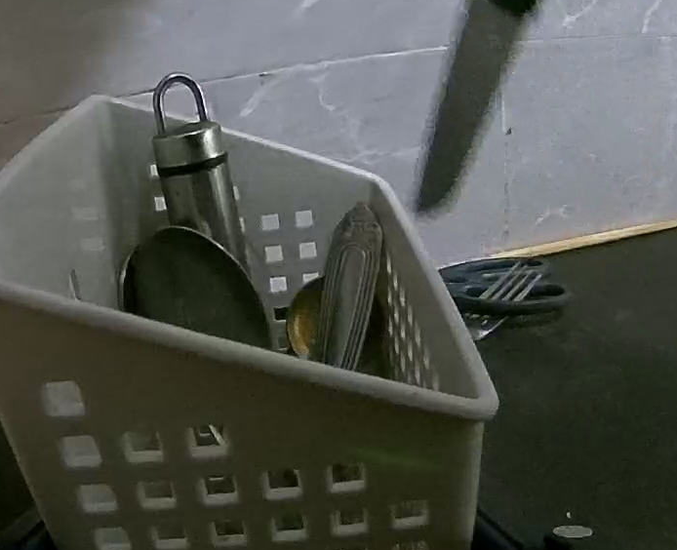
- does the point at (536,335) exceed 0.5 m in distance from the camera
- No.
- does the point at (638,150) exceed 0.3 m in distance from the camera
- Yes.
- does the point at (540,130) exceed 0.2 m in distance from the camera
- Yes.
